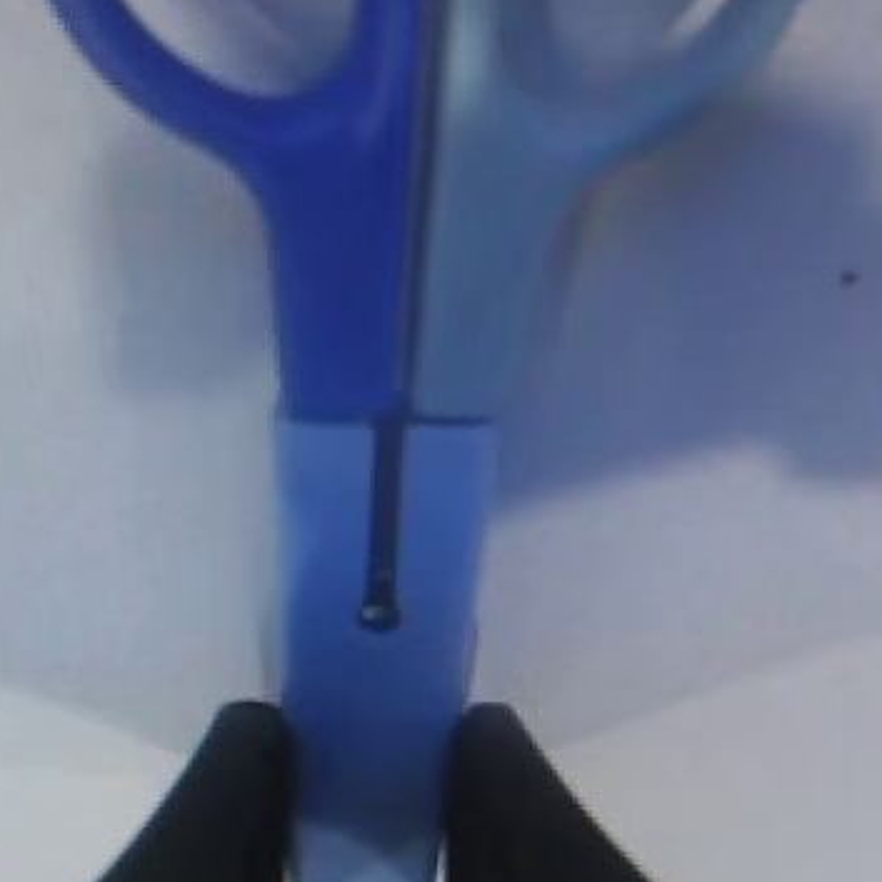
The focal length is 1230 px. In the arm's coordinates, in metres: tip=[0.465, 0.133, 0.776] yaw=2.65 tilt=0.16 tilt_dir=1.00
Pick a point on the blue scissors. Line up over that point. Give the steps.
Blue scissors: at (383, 413)
Spot straight below the gripper: (368, 792)
Gap right in the picture ≈ 0.001 m
Gap up in the picture ≈ 0.043 m
Picture right, in the arm's axes = (cos(yaw), sin(yaw)) = (cos(2.65), sin(2.65)) = (-0.882, 0.472)
Picture up, in the arm's axes = (-sin(yaw), cos(yaw)) = (-0.472, -0.882)
Move = gap right × picture right + gap up × picture up = 0.001 × (-0.882, 0.472) + 0.043 × (-0.472, -0.882) = (-0.021, -0.037) m
Target = tip + move = (0.465, 0.133) + (-0.021, -0.037) = (0.444, 0.096) m
Length of the move = √((-0.021)² + (-0.037)²) = 0.043 m
Lined up before moving (within 0.02 m)? 0.043 ≥ 0.02, so no
